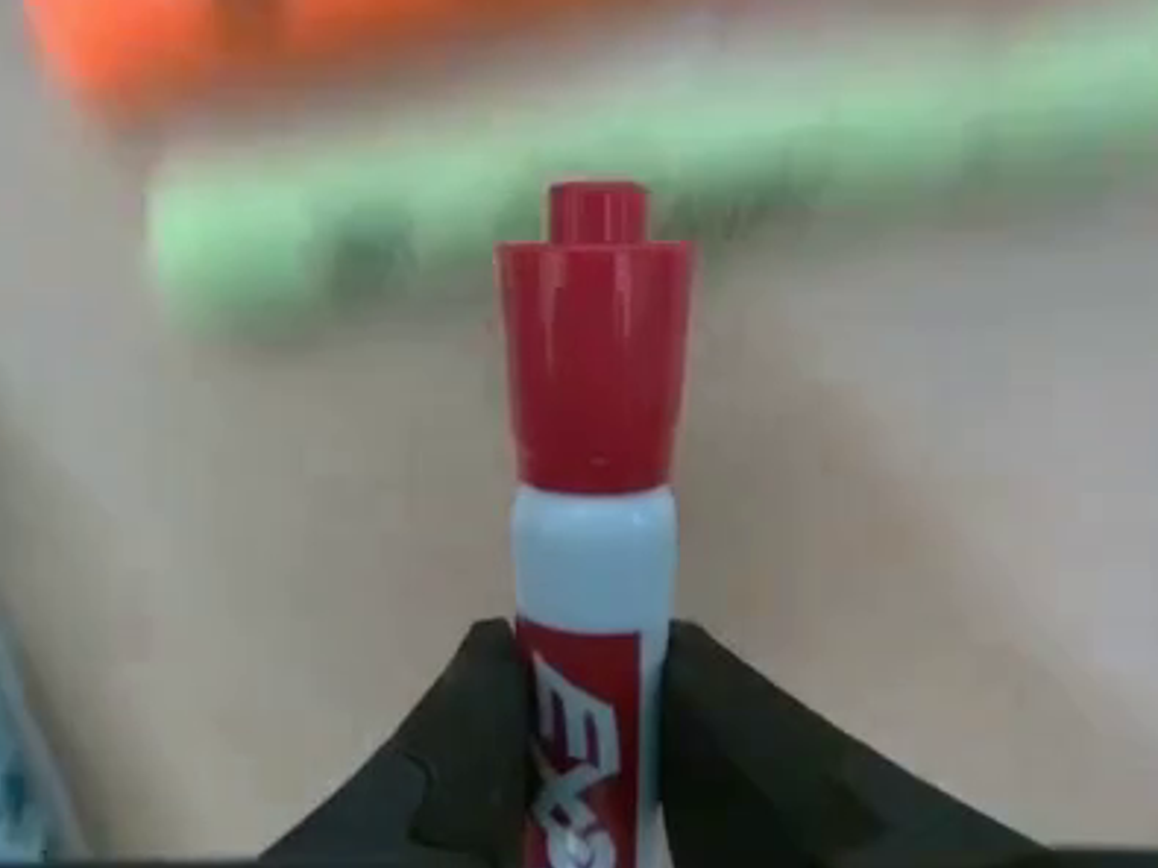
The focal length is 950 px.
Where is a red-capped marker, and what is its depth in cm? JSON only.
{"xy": [593, 282], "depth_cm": 8.0}
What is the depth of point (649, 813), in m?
0.093
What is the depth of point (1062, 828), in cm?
12.9
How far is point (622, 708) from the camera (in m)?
0.089
